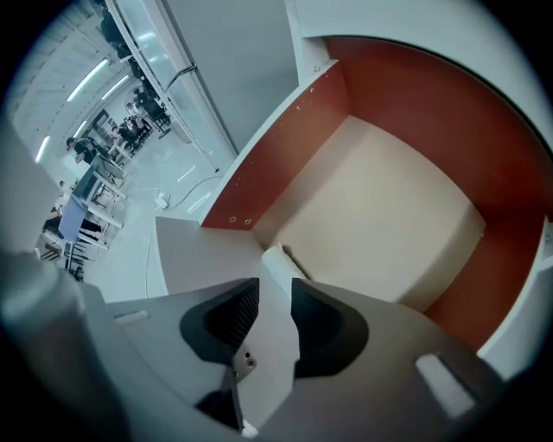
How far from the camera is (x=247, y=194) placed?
0.168m

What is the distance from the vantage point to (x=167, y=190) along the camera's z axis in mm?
1087

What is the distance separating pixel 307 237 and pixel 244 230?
105 millimetres

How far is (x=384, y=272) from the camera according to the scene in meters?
0.124

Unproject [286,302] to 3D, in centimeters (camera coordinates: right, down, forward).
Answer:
(1.3, 11.5, 15.3)

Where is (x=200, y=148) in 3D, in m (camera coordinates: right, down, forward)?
(-0.555, -0.490, 0.803)

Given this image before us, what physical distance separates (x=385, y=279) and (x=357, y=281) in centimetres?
3.6

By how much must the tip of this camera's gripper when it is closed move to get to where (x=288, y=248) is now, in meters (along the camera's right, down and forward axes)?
(0.024, -0.004, 0.086)

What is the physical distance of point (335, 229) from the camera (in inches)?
6.46

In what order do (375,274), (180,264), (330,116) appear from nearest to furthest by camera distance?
(180,264) → (375,274) → (330,116)

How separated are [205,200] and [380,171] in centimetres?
99.8

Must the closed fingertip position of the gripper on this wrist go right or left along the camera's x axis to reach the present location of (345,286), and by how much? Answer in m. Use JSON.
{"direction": "right", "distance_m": 0.095}

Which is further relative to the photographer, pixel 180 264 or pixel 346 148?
pixel 346 148

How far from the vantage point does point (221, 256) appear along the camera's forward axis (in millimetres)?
149

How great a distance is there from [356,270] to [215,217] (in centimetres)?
19.2

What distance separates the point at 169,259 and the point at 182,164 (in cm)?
162.2

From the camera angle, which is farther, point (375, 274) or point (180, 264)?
point (375, 274)

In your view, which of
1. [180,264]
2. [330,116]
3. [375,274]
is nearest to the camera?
[180,264]

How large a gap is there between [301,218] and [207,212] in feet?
0.419

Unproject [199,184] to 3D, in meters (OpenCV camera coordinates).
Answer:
(-0.652, -0.264, 0.988)

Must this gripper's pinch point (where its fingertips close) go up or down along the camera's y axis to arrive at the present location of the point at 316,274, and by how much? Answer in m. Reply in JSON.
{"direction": "down", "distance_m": 0.027}

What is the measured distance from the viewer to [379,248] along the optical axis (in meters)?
0.133

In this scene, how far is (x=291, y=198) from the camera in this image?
20.1cm

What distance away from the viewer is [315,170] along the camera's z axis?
0.187 metres

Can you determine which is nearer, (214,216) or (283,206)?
(214,216)

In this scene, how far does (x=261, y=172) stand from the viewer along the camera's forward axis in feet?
0.511

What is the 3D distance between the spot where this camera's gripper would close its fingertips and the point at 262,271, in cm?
7.3
